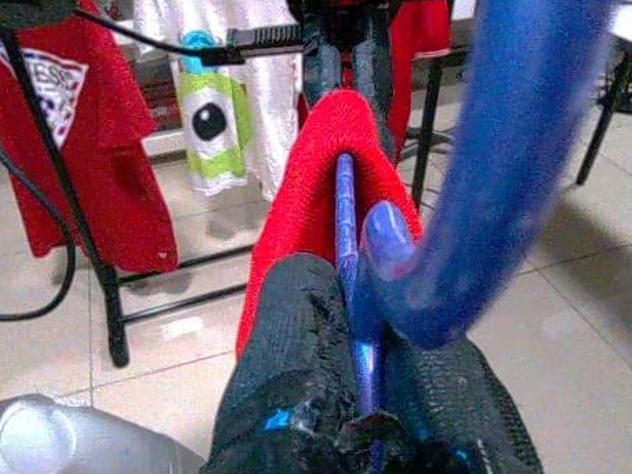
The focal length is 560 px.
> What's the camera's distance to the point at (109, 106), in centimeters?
approx. 99.6 cm
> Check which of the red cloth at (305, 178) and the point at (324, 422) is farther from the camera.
the red cloth at (305, 178)
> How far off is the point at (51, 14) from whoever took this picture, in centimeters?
approx. 31.6 cm
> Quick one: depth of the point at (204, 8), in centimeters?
approx. 112.1 cm
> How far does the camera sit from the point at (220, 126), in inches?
approx. 46.1 in
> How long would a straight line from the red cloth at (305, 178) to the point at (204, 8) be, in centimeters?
approx. 112.4 cm
